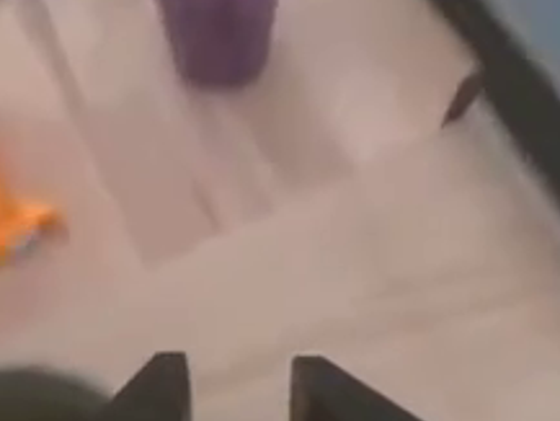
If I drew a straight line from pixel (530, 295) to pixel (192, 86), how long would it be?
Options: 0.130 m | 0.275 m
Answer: 0.275 m
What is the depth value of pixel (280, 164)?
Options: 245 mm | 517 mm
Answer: 517 mm
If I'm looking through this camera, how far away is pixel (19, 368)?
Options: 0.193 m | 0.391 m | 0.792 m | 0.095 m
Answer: 0.193 m
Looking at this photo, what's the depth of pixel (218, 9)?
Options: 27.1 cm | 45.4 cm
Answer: 45.4 cm
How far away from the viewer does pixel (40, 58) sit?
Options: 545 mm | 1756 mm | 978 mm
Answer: 545 mm
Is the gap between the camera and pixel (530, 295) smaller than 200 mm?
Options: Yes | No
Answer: No
